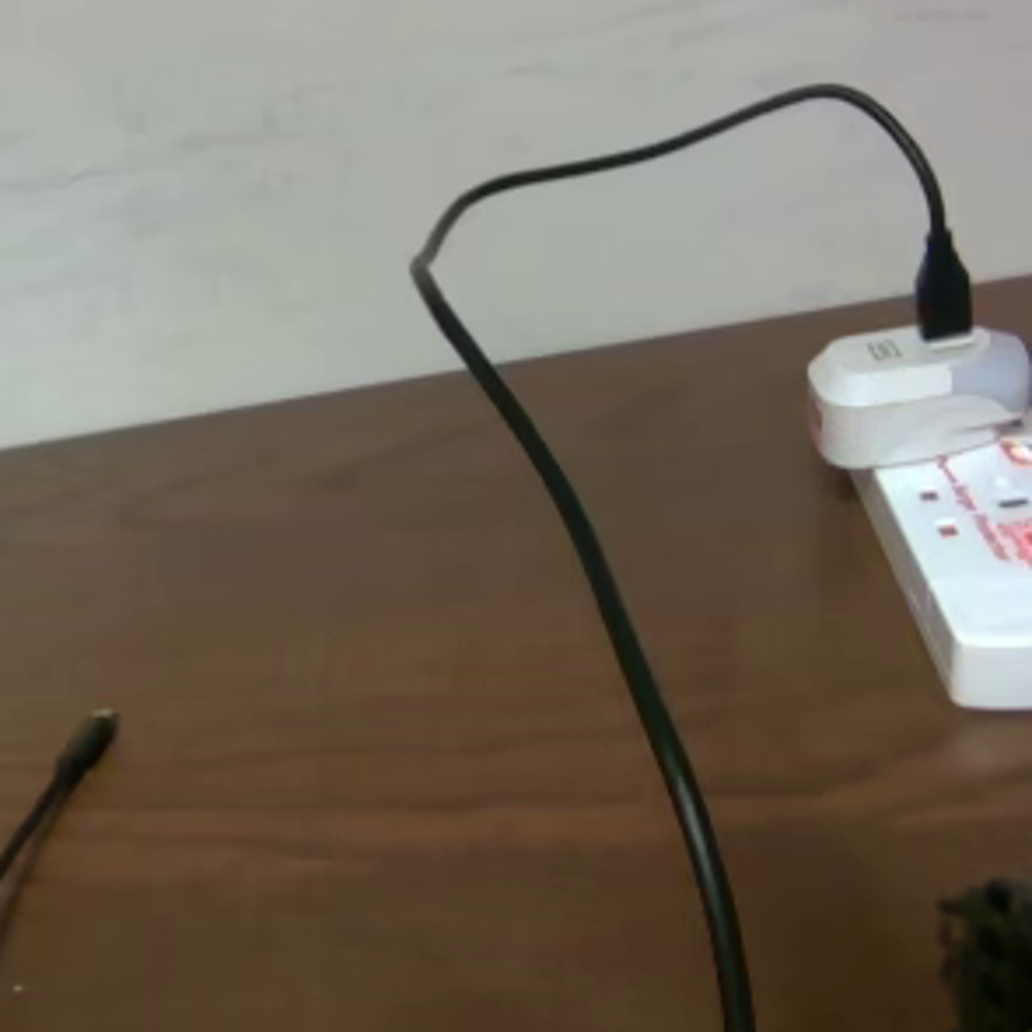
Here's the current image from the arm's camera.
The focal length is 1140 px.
| length estimate for the small white plug at 914,400 | 2.8 in |
| the small white plug at 914,400 depth (from camera) | 14.9 in |
